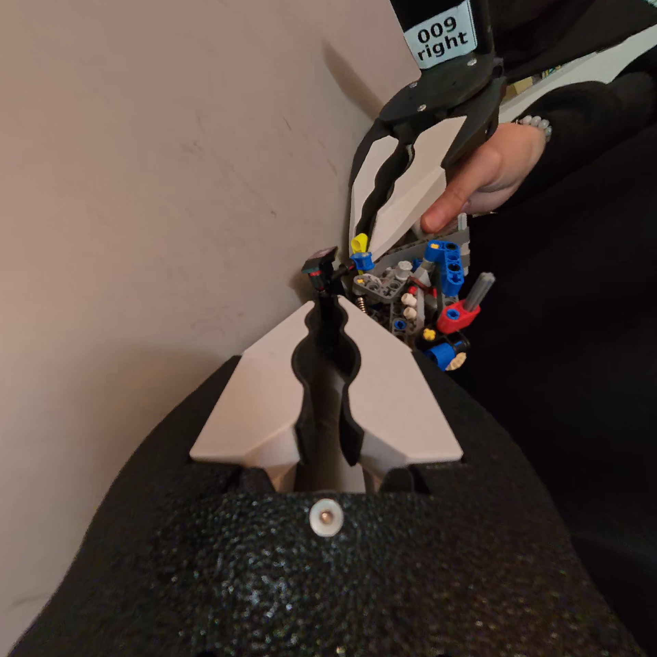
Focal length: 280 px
Operator: What is the depth value of the pale tabletop at (159, 178)?
[A] 3.6 centimeters [B] 6.3 centimeters [C] 11.1 centimeters
Robot: [C]
Operator: What is the depth value of the surface at (74, 197)?
[A] 9.1 centimeters [B] 6.1 centimeters
Robot: [A]
Operator: What is the depth value of the brick model at (415, 295)?
[A] 29.5 centimeters [B] 14.1 centimeters
Robot: [B]
Operator: What is the depth value of the surface at (56, 127)?
[A] 9.1 centimeters [B] 6.0 centimeters [C] 3.9 centimeters
Robot: [A]
Operator: What is the depth value of the surface at (435, 220)?
[A] 17.7 centimeters [B] 6.1 centimeters [C] 30.1 centimeters [D] 10.4 centimeters
Robot: [A]
Operator: What is the depth value of the surface at (157, 275)?
[A] 10.5 centimeters [B] 25.8 centimeters [C] 40.5 centimeters [D] 16.5 centimeters
Robot: [A]
Operator: How far from the camera would you say the surface at (598, 429) is?
[A] 4.5 centimeters [B] 14.1 centimeters [C] 25.0 centimeters [D] 8.0 centimeters
Robot: [B]
Operator: The brick model at (415, 295) from the pale tabletop at (159, 178), distance?
[A] 12.5 centimeters [B] 30.7 centimeters [C] 19.6 centimeters
Robot: [A]
